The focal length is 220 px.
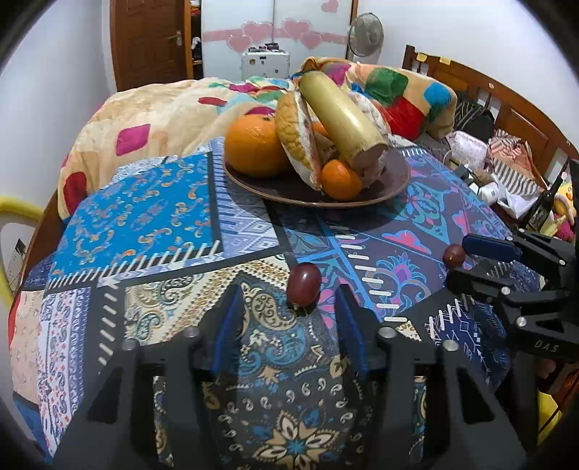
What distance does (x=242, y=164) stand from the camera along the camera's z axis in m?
0.175

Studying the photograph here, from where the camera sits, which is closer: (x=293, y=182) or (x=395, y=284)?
(x=395, y=284)

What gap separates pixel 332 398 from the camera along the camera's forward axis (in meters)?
0.085

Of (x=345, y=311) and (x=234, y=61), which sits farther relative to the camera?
(x=234, y=61)

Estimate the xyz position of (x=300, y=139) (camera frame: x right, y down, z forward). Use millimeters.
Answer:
(7, -63, 141)

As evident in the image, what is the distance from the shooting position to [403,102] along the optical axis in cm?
51.2

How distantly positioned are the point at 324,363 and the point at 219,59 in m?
2.058

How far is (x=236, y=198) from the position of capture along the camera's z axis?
188 millimetres

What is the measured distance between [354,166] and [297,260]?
77 mm

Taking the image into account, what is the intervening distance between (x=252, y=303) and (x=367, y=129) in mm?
138

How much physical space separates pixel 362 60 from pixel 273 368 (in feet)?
7.163

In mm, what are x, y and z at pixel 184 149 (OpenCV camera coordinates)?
(-209, -166, 381)

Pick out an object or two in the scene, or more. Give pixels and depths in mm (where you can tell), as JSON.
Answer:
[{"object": "wooden headboard", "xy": [506, 98]}, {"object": "yellow roll", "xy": [343, 119], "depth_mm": 144}, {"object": "brown plate", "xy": [289, 188], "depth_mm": 186}]

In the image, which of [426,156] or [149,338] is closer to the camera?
[149,338]

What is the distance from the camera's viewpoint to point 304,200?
0.164 meters

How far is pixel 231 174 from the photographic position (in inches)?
7.14

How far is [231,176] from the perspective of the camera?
17.8cm

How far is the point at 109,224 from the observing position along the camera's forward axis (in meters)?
0.163
